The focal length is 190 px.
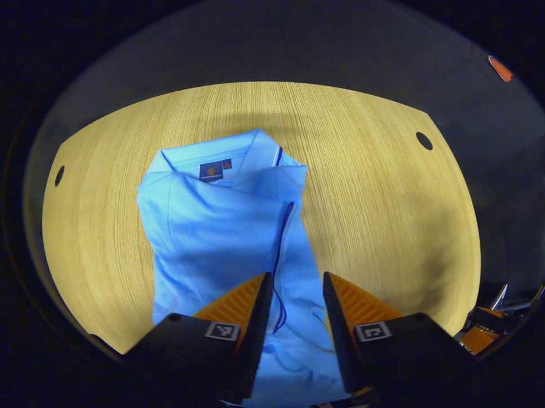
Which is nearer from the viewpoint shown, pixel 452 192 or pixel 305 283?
pixel 305 283

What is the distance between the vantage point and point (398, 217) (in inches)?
8.65

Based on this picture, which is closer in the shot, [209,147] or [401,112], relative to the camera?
[209,147]

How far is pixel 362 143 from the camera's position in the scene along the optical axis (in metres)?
0.254

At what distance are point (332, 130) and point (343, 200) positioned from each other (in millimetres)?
135

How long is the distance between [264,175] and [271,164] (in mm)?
21

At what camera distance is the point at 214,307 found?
0.288 ft

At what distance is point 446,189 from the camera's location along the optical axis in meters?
0.249

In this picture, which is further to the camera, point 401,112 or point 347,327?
point 401,112

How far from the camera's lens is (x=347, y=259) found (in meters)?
0.199

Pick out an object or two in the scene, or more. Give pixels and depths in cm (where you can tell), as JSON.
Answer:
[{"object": "light blue polo shirt", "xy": [207, 226]}, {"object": "wooden table", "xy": [389, 226], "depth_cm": 21.4}]

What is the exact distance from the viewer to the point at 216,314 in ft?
0.259

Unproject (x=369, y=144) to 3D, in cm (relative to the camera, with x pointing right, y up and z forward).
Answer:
(15.7, 11.5, 25.4)

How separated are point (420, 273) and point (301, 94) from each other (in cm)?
41.4

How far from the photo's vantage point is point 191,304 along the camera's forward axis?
167 millimetres

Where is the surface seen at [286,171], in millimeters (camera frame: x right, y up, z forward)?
(17, 45, 215)

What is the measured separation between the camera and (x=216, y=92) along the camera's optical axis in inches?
10.40

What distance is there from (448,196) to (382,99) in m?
0.292
